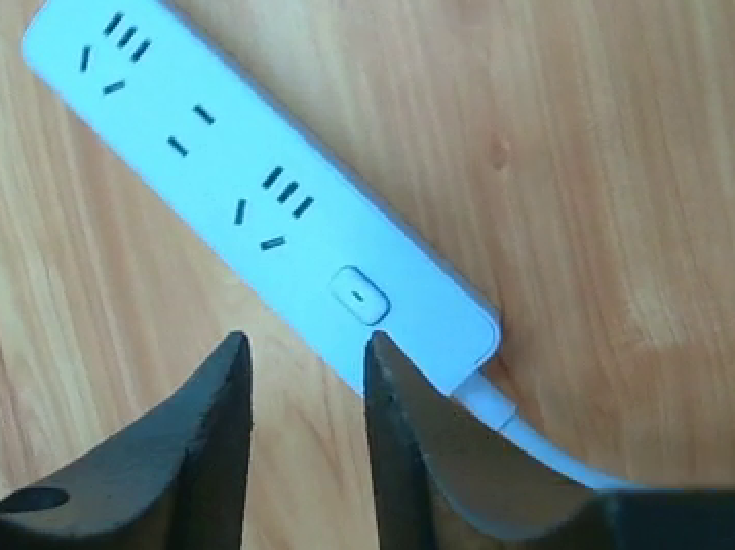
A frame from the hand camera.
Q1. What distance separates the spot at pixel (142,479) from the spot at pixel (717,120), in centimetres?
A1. around 20.4cm

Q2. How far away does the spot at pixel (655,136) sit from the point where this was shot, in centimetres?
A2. around 23.5cm

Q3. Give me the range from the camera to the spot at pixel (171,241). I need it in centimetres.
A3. around 26.9cm

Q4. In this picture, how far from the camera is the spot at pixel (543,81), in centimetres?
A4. around 23.9cm

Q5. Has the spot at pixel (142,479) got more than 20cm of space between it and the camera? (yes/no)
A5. no

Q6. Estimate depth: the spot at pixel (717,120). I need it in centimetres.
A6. around 23.1cm

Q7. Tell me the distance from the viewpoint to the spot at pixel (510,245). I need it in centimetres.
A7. around 24.7cm

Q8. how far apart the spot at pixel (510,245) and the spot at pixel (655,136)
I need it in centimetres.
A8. around 5.2cm

